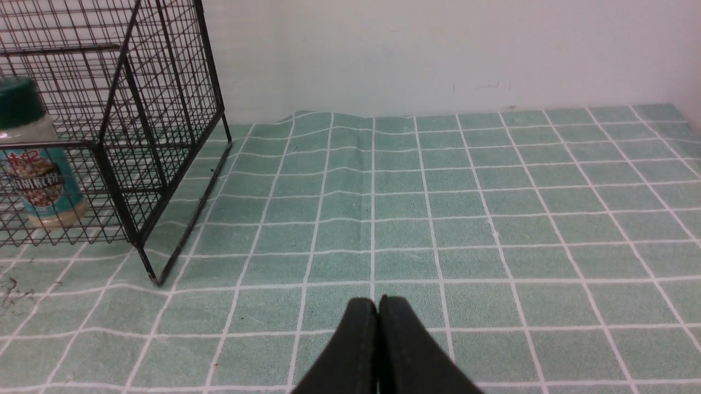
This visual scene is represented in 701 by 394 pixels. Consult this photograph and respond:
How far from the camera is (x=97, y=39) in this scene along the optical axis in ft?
1.728

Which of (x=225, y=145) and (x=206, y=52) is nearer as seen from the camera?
(x=206, y=52)

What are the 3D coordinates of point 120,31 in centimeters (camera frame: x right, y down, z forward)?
(-25.1, -18.3, 52.2)

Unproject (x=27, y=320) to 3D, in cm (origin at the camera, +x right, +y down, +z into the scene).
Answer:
(-23.2, 8.0, 34.7)

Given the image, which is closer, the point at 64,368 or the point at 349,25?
the point at 64,368

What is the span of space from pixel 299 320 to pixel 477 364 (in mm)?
117

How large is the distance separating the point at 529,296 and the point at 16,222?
0.444 metres

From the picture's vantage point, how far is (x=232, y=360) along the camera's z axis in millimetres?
309

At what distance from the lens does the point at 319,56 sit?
549mm

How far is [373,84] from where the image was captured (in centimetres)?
56.7

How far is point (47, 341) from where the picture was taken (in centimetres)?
33.1

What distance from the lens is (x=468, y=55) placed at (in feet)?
1.790

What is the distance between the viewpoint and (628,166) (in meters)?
0.468

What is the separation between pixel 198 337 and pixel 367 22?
1.189 feet

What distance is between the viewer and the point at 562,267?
0.360 meters

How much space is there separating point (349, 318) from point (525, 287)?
271 millimetres

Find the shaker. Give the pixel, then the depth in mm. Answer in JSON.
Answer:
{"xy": [35, 159], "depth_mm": 343}

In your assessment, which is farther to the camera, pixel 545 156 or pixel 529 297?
pixel 545 156
